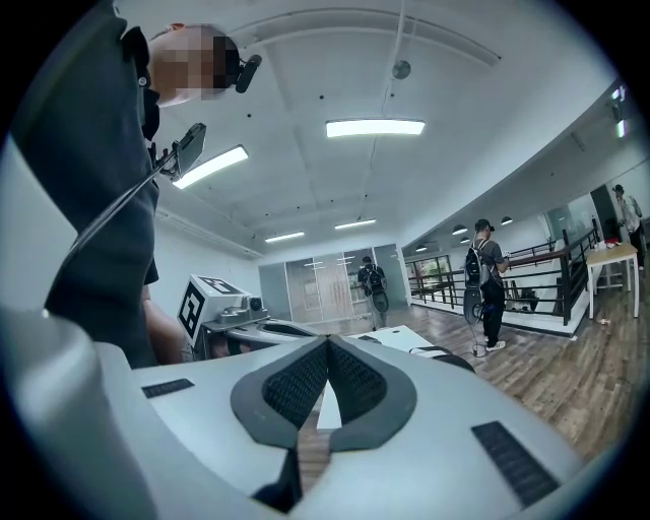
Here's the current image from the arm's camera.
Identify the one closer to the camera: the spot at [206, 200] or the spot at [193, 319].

The spot at [193, 319].

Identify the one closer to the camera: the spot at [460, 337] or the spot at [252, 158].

The spot at [460, 337].

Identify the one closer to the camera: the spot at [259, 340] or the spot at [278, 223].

The spot at [259, 340].

